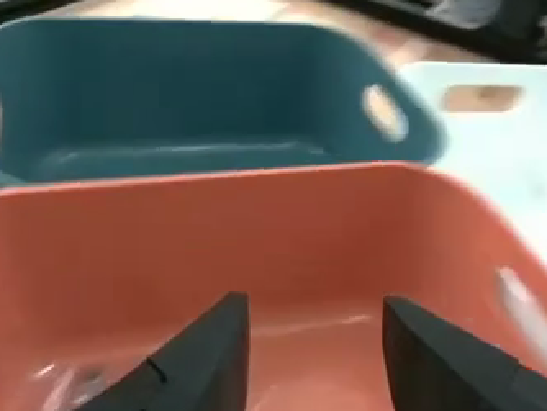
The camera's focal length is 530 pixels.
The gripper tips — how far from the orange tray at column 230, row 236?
Approximately 10.5 cm

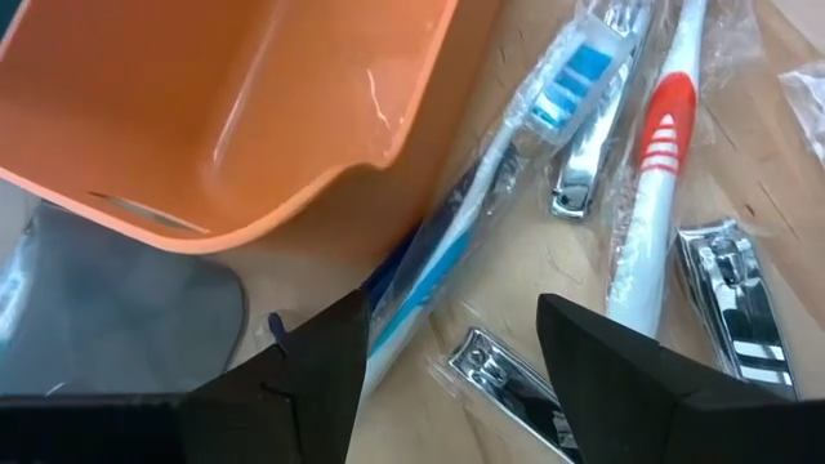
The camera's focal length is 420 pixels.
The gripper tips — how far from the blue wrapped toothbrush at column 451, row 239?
Approximately 4.0 cm

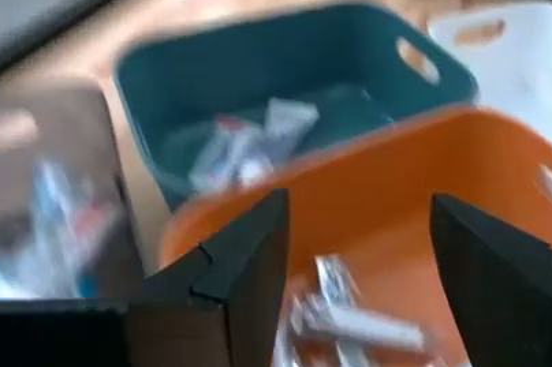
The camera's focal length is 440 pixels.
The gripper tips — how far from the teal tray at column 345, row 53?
Approximately 26.8 cm

